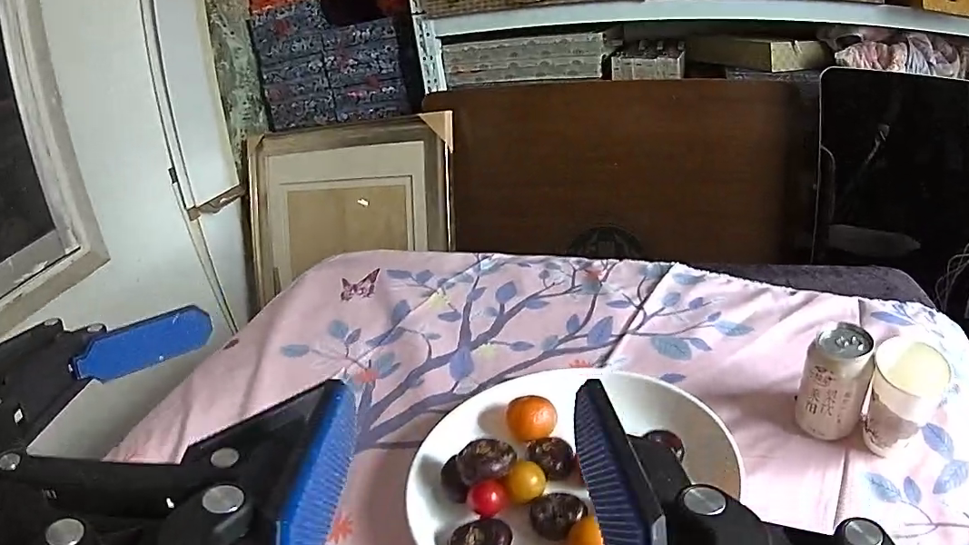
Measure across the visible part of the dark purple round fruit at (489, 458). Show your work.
Physical span ~ 4.3 cm
Endpoints: (458, 470), (514, 449)
Span in pixels = sqrt((514 - 458)**2 + (470 - 449)**2) = 60 px
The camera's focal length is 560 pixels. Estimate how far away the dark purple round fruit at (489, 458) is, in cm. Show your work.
Depth = focal length * physical span / span in pixels = 560 * 4.3 / 60 = 40.1 cm
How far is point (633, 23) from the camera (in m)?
1.199
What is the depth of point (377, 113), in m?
1.524
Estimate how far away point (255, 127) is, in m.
1.656
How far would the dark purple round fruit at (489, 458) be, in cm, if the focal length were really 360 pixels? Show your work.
Depth = focal length * physical span / span in pixels = 360 * 4.3 / 60 = 25.8 cm
